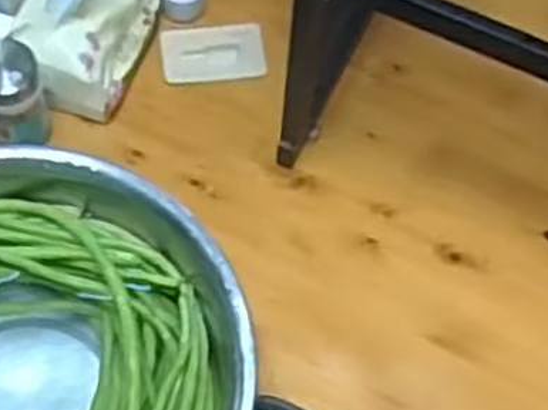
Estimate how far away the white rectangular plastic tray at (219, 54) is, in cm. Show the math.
Opposite edges: (160, 58), (265, 51)
Actual span ≈ 8.2 cm
Span in the image = √((265 − 160)² + (58 − 51)²) = 105 px
Focal length ≈ 980 px
Distance = focal length × actual span / span in the image = 980 × 8.2 / 105 = 76.5 cm
